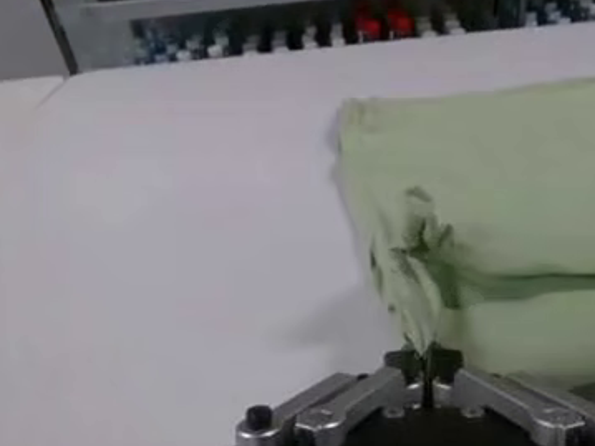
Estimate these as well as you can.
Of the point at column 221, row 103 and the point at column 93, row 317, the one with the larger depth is the point at column 221, row 103.
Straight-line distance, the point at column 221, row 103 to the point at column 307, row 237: 23.8cm.
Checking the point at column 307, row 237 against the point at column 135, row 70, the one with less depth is the point at column 307, row 237.
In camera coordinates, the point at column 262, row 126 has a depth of 48.7cm.
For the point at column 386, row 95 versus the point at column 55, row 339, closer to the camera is the point at column 55, row 339.
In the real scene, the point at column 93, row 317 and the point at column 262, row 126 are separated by 22.6cm, point to point.
